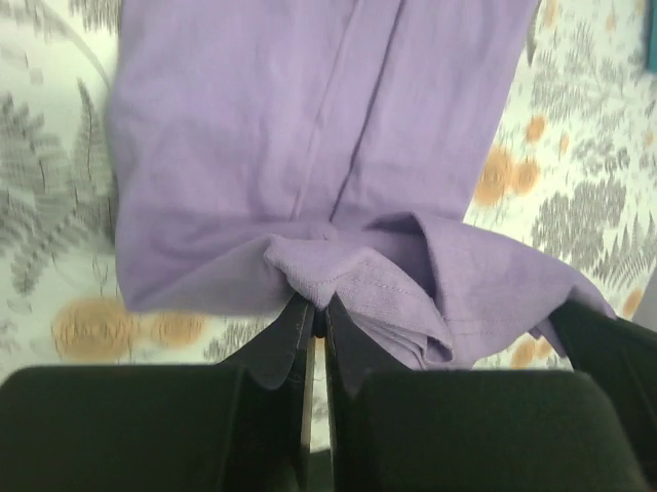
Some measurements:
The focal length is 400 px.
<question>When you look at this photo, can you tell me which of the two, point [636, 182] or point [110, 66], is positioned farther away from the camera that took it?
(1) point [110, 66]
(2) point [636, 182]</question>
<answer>(2) point [636, 182]</answer>
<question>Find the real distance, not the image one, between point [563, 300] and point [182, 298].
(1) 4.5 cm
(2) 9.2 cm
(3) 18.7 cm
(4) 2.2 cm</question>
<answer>(3) 18.7 cm</answer>
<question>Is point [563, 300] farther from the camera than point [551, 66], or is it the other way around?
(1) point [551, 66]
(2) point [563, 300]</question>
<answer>(1) point [551, 66]</answer>
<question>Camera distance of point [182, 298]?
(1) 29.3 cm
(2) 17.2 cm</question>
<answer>(2) 17.2 cm</answer>
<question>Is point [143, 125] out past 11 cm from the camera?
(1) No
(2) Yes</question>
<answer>(2) Yes</answer>
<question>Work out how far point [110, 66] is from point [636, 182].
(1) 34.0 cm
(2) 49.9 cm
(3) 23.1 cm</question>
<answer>(2) 49.9 cm</answer>
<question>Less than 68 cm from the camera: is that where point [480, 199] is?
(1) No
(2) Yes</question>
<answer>(2) Yes</answer>
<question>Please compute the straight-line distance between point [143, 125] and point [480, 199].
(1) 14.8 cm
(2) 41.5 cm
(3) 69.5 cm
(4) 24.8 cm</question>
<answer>(4) 24.8 cm</answer>
